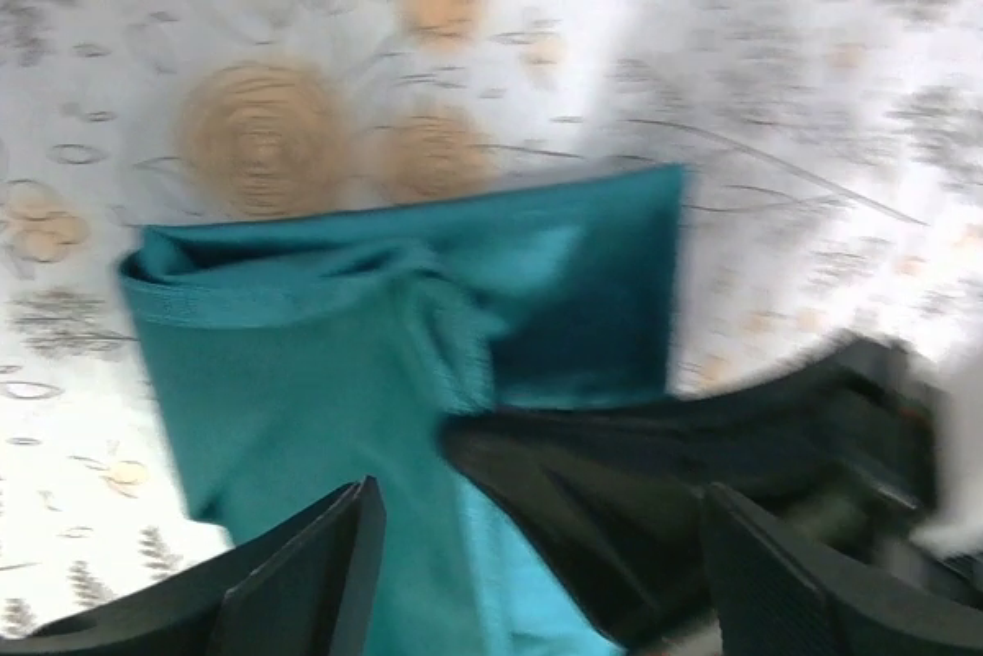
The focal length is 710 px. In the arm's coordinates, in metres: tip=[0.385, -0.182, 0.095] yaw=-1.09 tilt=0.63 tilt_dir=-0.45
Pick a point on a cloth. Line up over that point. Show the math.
Cloth: pixel (343, 327)
Spot straight below the gripper: (420, 366)
Offset right in the image ≈ -0.020 m
Offset up in the image ≈ 0.016 m
Image right, in the arm's axes = (cos(yaw), sin(yaw)) = (cos(-1.09), sin(-1.09)) = (0.462, -0.887)
Image up, in the arm's axes = (-sin(yaw), cos(yaw)) = (0.887, 0.462)
Move = offset right · image right + offset up · image up = -0.020 · (0.462, -0.887) + 0.016 · (0.887, 0.462) = (0.005, 0.025) m
Target = tip + move = (0.385, -0.182) + (0.005, 0.025) = (0.390, -0.157) m
Length of the move = √(0.005² + 0.025²) = 0.025 m
Lined up before the move (within 0.02 m)? 0.025 ≥ 0.02, so no
